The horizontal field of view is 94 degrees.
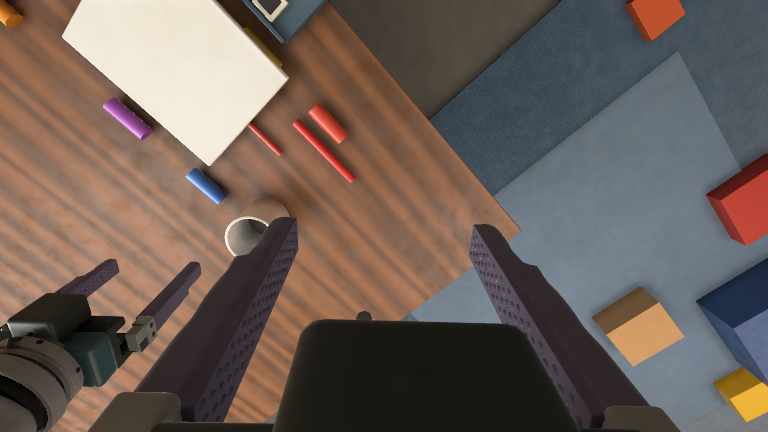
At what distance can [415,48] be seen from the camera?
4.094 ft

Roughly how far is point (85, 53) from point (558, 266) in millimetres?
1652

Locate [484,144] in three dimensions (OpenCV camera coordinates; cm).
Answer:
(38.1, -27.1, 135.5)

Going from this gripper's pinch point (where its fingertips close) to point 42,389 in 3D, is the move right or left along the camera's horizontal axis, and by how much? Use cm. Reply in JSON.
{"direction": "left", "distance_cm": 22.4}

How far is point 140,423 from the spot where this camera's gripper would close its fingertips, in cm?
11.6

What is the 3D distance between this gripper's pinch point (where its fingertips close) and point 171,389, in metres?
0.107

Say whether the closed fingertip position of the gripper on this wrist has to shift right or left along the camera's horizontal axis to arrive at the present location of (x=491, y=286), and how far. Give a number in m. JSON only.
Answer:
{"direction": "right", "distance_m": 0.041}

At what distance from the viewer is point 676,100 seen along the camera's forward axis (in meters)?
1.301

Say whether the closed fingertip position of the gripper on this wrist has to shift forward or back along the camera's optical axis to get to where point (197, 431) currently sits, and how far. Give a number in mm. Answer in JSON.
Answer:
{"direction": "back", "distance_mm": 112}

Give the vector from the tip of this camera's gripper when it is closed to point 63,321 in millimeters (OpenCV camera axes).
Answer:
(-240, 69, 98)

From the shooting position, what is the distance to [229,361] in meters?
0.088

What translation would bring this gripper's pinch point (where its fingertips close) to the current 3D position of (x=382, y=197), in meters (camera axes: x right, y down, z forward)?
(-0.003, -0.045, 0.503)

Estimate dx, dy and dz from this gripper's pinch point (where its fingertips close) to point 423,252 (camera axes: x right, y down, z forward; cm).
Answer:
(7.9, 6.3, 54.9)

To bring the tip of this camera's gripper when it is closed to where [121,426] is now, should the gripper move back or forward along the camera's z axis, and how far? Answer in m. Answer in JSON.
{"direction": "back", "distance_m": 0.105}

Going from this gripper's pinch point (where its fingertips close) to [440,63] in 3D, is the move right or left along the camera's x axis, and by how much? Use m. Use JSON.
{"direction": "right", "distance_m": 0.200}

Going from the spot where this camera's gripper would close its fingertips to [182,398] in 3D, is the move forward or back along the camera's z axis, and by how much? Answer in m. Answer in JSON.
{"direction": "back", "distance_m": 0.095}

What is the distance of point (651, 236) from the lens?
1511 mm

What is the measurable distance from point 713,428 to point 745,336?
89.8cm

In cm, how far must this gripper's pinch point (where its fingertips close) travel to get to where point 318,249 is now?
56.1

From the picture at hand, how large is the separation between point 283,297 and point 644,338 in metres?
1.622
